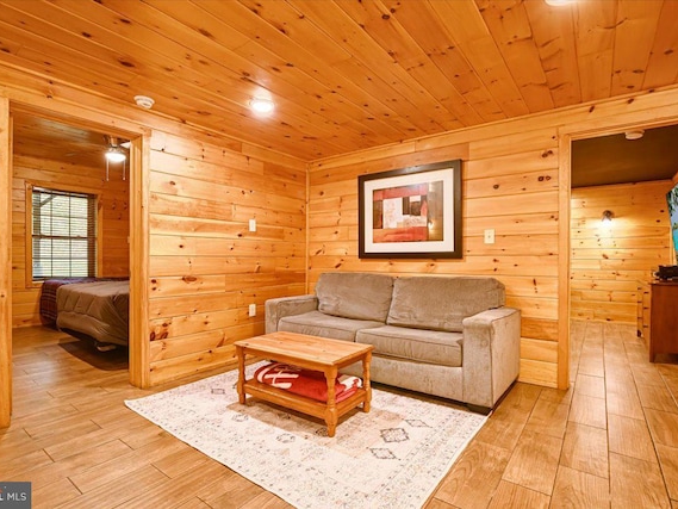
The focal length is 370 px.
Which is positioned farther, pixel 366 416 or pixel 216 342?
pixel 216 342

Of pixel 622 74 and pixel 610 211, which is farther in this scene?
pixel 610 211

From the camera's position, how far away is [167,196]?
3.02m

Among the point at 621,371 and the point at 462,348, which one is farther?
the point at 621,371

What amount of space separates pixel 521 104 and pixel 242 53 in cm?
207

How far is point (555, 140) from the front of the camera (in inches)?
116

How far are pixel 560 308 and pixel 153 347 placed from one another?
323 cm

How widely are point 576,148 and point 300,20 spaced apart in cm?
376

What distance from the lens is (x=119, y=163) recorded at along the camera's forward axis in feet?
19.2

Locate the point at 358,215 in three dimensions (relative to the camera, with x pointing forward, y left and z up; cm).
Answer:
(399, -20, 43)

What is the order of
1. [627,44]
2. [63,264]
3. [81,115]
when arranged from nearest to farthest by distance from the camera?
[627,44] < [81,115] < [63,264]

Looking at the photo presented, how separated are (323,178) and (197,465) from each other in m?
3.21

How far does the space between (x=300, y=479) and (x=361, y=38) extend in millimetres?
2232

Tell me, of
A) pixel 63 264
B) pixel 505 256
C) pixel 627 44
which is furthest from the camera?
pixel 63 264

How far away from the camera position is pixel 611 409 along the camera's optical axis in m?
2.55

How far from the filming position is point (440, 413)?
2459 millimetres

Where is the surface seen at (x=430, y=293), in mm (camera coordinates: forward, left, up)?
(3122, -775, -333)

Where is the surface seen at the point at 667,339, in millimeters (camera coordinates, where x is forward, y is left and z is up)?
(3755, -3293, -849)

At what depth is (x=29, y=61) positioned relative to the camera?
2.14 meters

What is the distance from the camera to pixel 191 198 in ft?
10.5

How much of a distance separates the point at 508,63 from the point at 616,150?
9.92ft

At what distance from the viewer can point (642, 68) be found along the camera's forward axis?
2.30 meters

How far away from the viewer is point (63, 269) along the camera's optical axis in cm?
574
